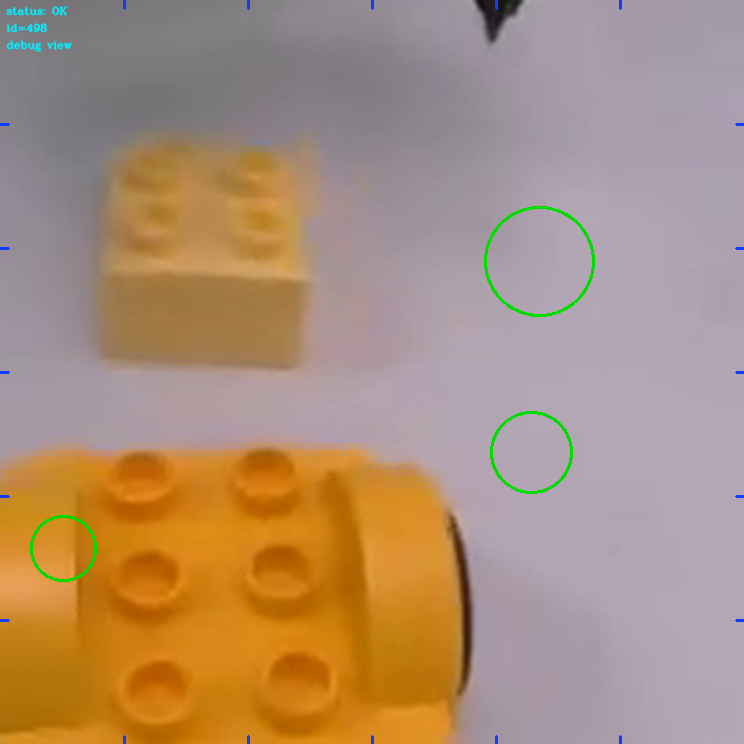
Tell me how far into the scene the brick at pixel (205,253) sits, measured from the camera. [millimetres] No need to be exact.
200 millimetres
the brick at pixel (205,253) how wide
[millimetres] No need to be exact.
33 millimetres
